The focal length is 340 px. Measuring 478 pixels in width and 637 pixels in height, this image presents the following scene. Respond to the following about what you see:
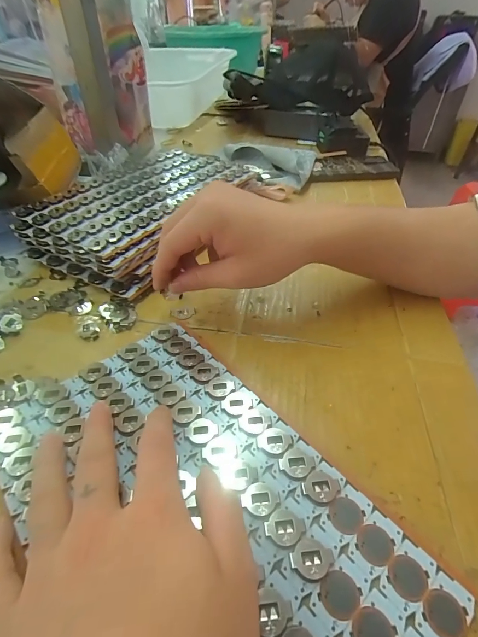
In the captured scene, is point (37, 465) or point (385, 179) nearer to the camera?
point (37, 465)

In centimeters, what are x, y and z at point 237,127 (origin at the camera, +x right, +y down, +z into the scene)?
(-0.3, -41.8, 74.3)

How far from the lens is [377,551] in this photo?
174 millimetres

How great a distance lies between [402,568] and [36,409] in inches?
9.28

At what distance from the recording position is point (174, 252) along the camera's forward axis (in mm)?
252

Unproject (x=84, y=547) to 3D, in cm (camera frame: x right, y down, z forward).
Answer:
(-6.3, 9.3, 14.2)

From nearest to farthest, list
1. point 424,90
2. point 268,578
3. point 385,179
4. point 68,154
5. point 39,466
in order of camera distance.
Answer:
1. point 268,578
2. point 39,466
3. point 68,154
4. point 385,179
5. point 424,90

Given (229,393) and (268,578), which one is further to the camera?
(229,393)

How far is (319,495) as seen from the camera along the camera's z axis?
0.622 ft

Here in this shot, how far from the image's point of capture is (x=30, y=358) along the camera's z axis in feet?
0.89

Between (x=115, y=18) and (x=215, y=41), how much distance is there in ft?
2.35

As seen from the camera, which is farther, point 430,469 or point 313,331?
point 313,331

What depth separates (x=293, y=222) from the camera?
244 mm

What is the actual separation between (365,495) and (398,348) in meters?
0.13

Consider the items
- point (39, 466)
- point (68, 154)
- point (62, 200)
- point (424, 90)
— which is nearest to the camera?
point (39, 466)

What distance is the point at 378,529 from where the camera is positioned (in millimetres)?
181

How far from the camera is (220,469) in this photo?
201 mm

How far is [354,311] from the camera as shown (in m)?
0.31

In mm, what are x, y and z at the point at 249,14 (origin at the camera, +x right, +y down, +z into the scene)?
(64, -1899, 2106)

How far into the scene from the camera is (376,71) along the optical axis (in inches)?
62.87

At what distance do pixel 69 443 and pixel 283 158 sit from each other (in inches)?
19.73

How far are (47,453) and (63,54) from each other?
551 millimetres

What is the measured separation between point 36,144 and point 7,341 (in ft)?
0.88
